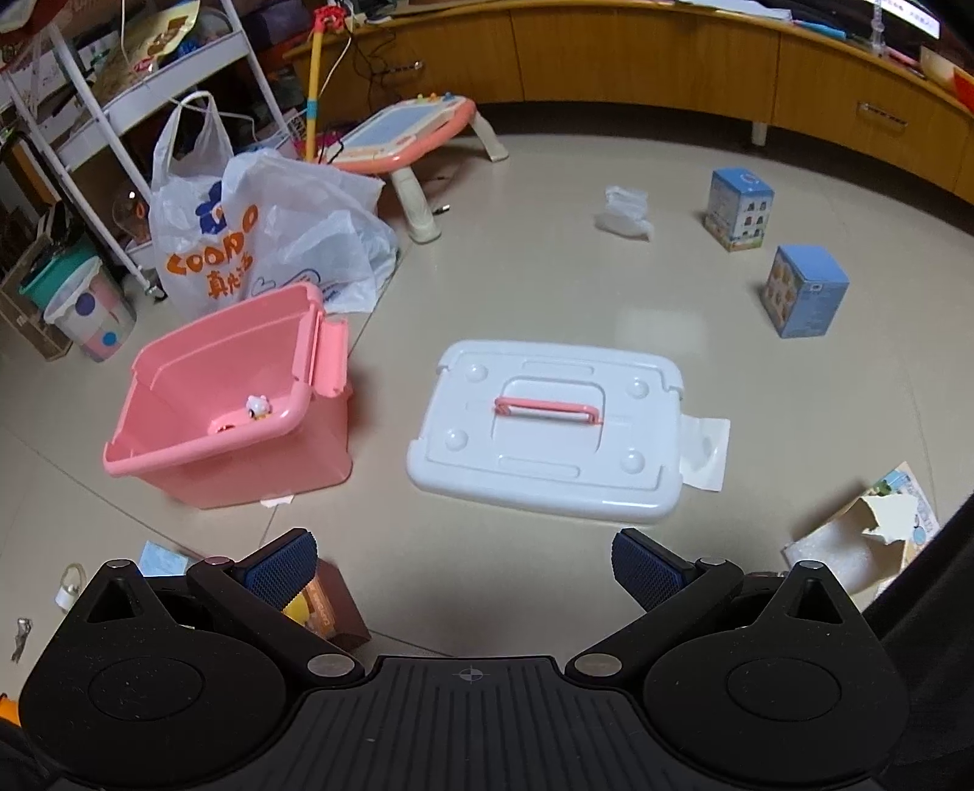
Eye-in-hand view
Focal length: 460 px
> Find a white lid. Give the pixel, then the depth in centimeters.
column 548, row 439, 45.8 cm
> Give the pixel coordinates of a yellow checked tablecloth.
I can't see the yellow checked tablecloth here.
